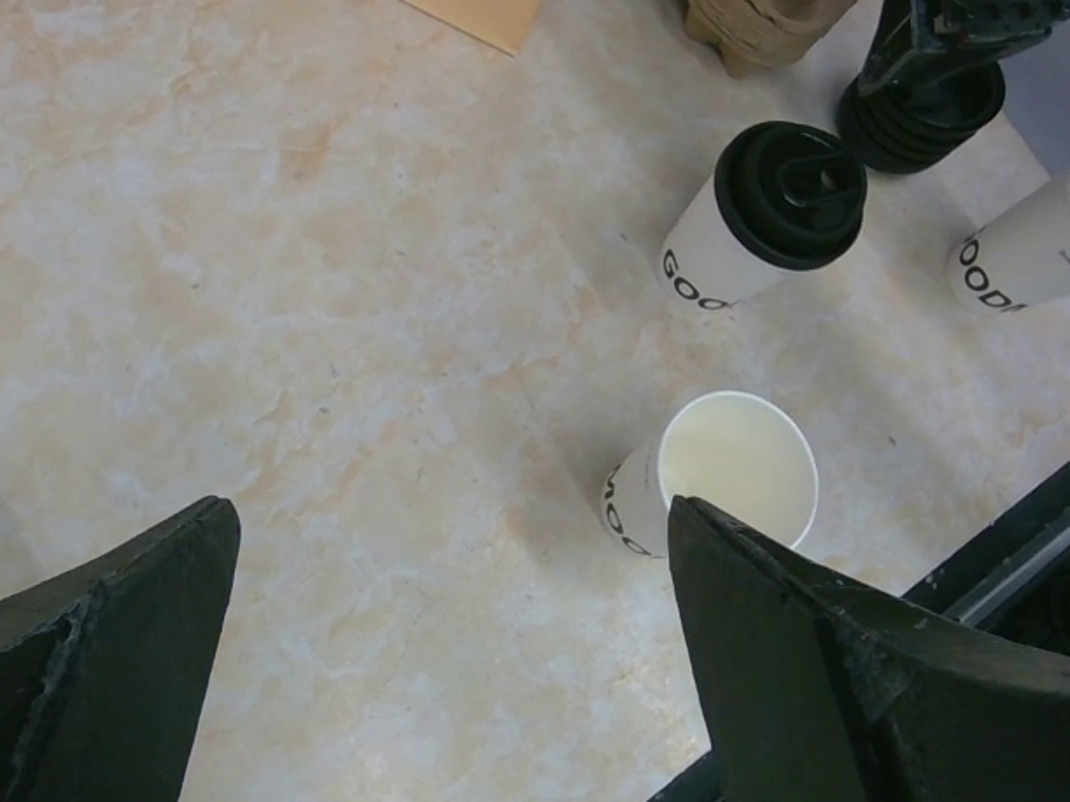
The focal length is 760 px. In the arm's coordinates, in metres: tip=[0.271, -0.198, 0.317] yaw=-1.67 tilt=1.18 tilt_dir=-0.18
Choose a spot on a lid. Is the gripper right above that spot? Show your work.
Lid: at (790, 175)
Going straight down, the gripper lands at: (357, 611)
Error right in the picture ≈ 0.221 m
Error up in the picture ≈ 0.226 m
Picture right, in the arm's axes = (cos(yaw), sin(yaw)) = (cos(-1.67), sin(-1.67)) = (-0.099, -0.995)
Picture up, in the arm's axes = (-sin(yaw), cos(yaw)) = (0.995, -0.099)
Move = error right * picture right + error up * picture up = 0.221 * (-0.099, -0.995) + 0.226 * (0.995, -0.099) = (0.203, -0.242) m
Target = tip + move = (0.271, -0.198) + (0.203, -0.242) = (0.474, -0.440) m
Length of the move = sqrt(0.203^2 + (-0.242)^2) = 0.316 m
Lined up (within 0.02 m)? 0.316 >= 0.02, so no
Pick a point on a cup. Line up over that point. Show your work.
Cup: at (769, 219)
Going straight down, the gripper lands at: (357, 611)
Error right in the picture ≈ 0.205 m
Error up in the picture ≈ 0.198 m
Picture right, in the arm's axes = (cos(yaw), sin(yaw)) = (cos(-1.67), sin(-1.67)) = (-0.099, -0.995)
Picture up, in the arm's axes = (-sin(yaw), cos(yaw)) = (0.995, -0.099)
Move = error right * picture right + error up * picture up = 0.205 * (-0.099, -0.995) + 0.198 * (0.995, -0.099) = (0.177, -0.224) m
Target = tip + move = (0.271, -0.198) + (0.177, -0.224) = (0.448, -0.422) m
Length of the move = sqrt(0.177^2 + (-0.224)^2) = 0.285 m
Lined up before moving (within 0.02 m)? 0.285 >= 0.02, so no
